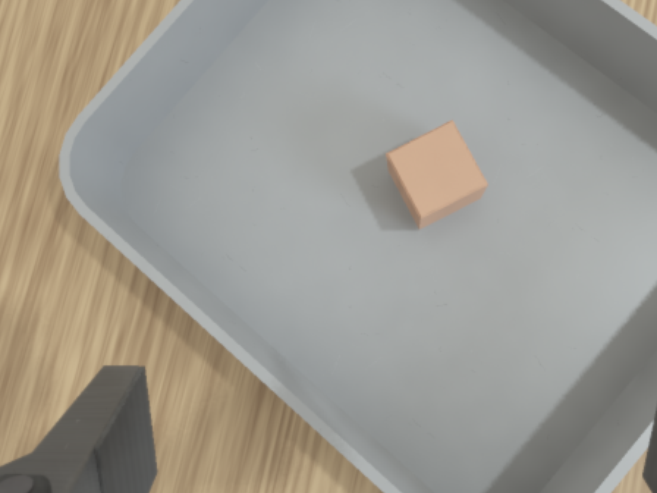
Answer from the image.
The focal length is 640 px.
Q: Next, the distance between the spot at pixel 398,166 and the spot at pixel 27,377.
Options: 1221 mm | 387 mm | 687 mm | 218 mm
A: 218 mm
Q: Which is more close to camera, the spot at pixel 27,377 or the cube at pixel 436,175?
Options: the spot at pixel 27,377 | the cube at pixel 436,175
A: the cube at pixel 436,175
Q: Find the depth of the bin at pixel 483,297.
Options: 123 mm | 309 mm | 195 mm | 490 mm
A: 309 mm
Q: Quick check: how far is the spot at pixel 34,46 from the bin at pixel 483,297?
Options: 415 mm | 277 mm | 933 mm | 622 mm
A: 277 mm
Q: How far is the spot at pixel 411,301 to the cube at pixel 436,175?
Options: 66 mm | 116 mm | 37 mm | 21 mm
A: 66 mm
